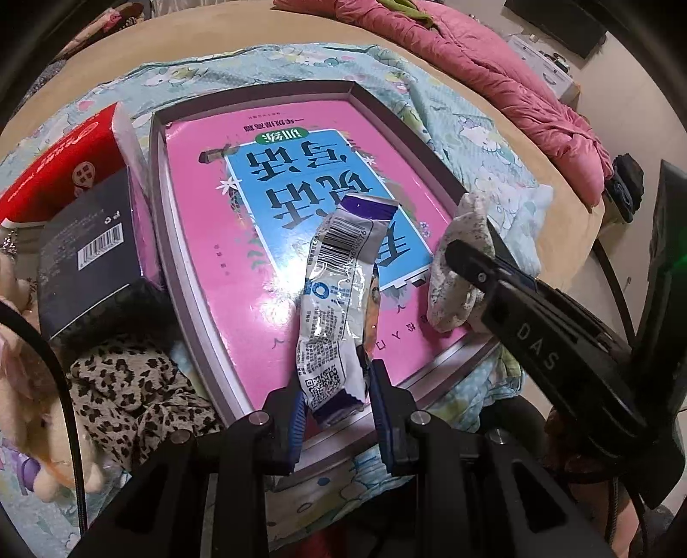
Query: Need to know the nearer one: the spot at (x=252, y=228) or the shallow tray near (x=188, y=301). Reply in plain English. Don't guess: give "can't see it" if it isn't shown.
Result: Looks like the shallow tray near (x=188, y=301).
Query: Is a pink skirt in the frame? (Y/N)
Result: N
